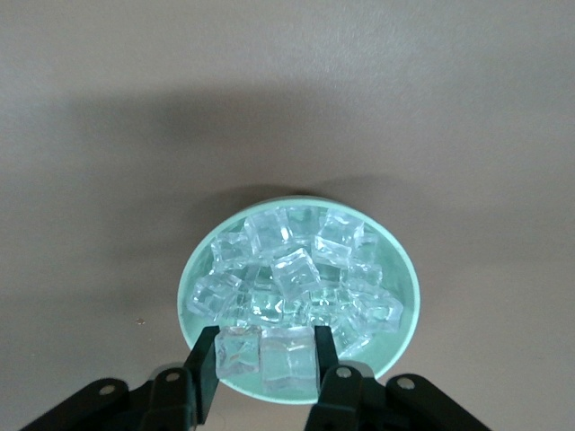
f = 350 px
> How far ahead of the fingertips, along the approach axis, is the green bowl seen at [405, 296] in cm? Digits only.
3.0
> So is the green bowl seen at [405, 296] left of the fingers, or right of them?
right
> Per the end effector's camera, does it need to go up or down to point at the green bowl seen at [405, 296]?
up
